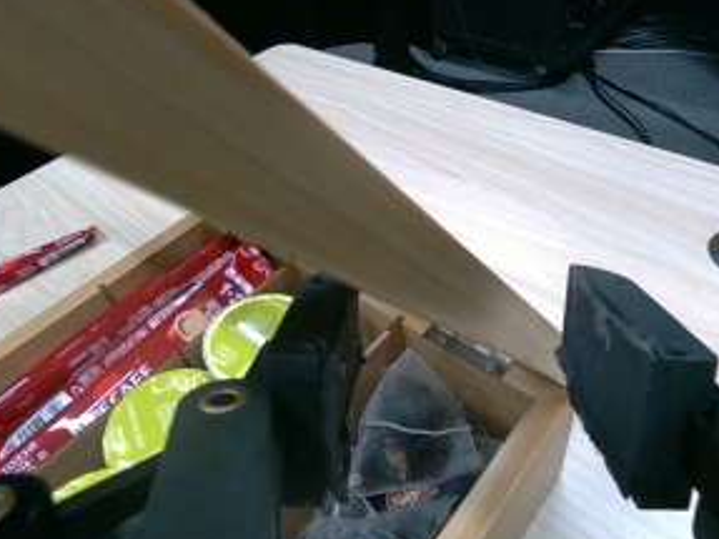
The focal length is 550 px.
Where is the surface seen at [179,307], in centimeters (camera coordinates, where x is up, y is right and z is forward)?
(-1.7, -8.3, 26.1)

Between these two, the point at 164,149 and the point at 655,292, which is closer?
the point at 164,149

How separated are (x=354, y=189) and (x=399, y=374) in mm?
159

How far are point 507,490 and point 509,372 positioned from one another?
1.82 inches

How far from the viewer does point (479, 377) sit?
214 millimetres

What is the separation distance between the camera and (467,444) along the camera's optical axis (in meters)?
0.20

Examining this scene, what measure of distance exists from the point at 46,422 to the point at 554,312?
0.857 ft

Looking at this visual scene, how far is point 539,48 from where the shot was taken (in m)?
1.66

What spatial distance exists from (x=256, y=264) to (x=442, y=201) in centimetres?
18.0

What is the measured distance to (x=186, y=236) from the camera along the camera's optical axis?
30.7 centimetres

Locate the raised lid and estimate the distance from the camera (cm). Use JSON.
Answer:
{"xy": [196, 131], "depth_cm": 4.7}

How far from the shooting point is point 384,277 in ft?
0.24

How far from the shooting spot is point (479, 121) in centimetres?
47.8

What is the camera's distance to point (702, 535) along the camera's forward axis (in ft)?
0.21

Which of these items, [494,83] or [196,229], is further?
[494,83]

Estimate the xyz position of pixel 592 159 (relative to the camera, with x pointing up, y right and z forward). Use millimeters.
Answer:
(88, 185, 416)

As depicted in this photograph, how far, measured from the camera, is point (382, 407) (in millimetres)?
210

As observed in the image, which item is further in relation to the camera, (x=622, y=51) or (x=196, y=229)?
(x=622, y=51)
